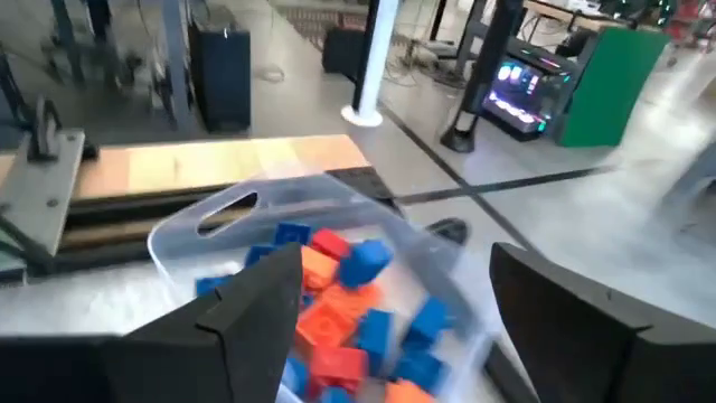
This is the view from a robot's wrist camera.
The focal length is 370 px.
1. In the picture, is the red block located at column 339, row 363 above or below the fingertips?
below
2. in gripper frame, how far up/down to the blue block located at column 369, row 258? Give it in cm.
down by 7.4 cm
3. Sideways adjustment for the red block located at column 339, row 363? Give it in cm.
left by 2.0 cm
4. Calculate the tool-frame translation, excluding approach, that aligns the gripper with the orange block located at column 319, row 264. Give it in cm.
left by 3.7 cm; down by 8.3 cm
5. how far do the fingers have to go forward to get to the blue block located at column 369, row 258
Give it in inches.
5.2 in
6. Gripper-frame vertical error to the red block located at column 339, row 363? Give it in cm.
down by 10.7 cm
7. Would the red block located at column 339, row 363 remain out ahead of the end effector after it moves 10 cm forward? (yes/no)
no
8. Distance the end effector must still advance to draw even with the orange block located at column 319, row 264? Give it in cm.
13.8 cm
